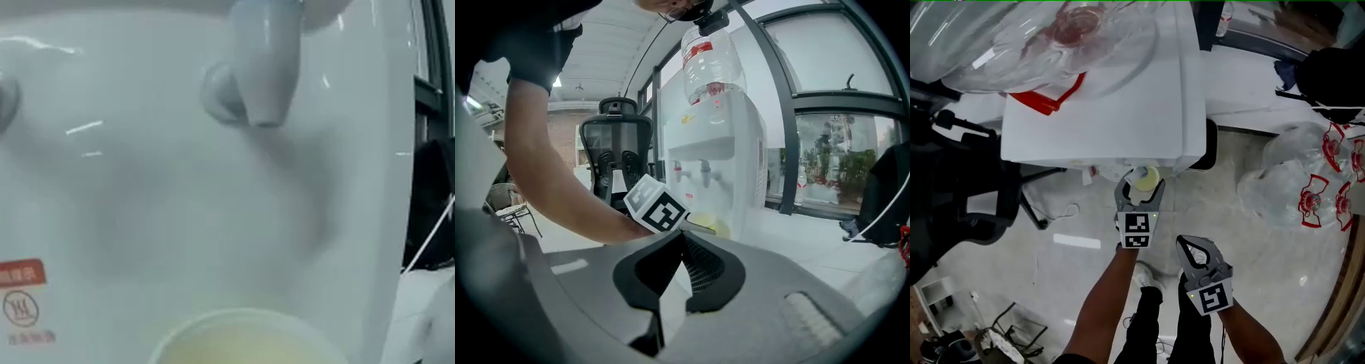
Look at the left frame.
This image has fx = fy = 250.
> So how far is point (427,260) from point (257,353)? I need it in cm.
76.9 centimeters
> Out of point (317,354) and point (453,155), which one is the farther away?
point (453,155)
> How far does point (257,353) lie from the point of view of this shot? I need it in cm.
8.8 centimeters
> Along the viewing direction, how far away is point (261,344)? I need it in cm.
9.0 centimeters
